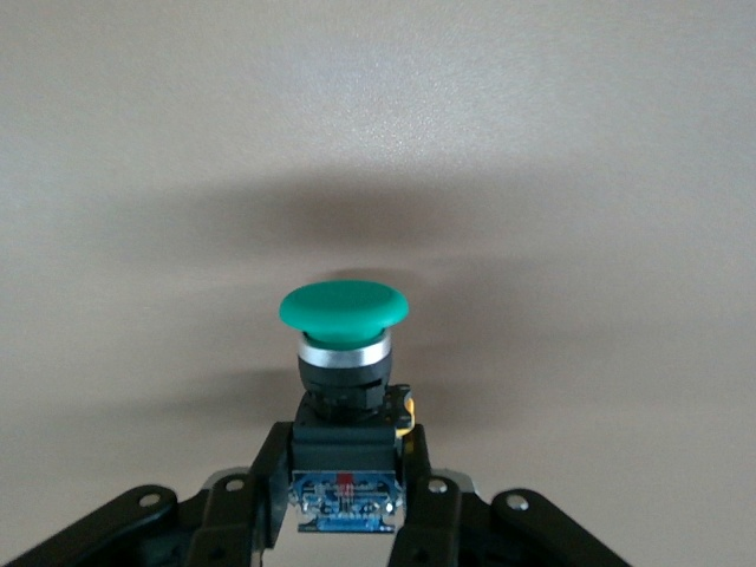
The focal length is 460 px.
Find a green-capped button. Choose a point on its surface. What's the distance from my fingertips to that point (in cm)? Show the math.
Where the fingertips would meet: at (350, 451), depth ~ 16.4 cm
Green-capped button: at (343, 313), depth ~ 12.9 cm
Forward = object depth - fingertip depth = 12.9 - 16.4 = -3.5 cm
Right of the fingertips ~ 0.0 cm
Down from the fingertips ~ -5.2 cm
Distance = sqrt(forward**2 + right**2 + down**2) = sqrt((-3.5)**2 + 0.0**2 + (-5.2)**2) = 6.3 cm
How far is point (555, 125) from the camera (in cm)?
16.9
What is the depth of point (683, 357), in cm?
19.1
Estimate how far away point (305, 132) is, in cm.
17.1
